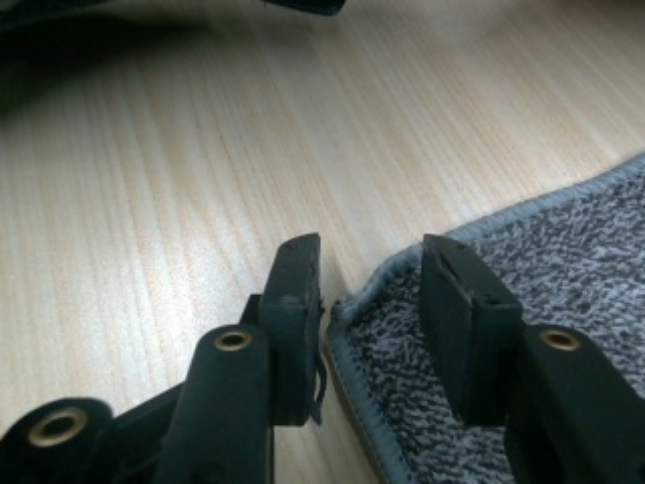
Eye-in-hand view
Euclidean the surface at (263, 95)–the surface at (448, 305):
9.4cm
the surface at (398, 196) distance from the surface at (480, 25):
7.5cm
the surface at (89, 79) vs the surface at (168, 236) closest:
The surface at (168, 236)
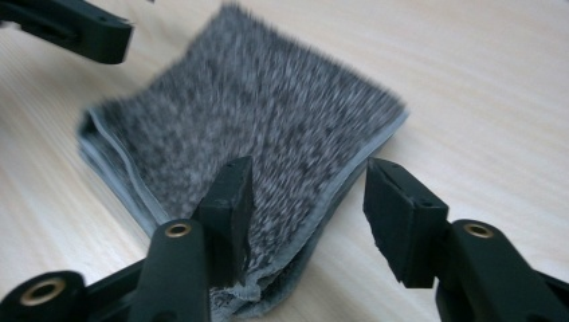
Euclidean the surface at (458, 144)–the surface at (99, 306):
18.3cm
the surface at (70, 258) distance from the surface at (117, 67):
14.3cm
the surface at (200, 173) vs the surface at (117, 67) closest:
The surface at (200, 173)
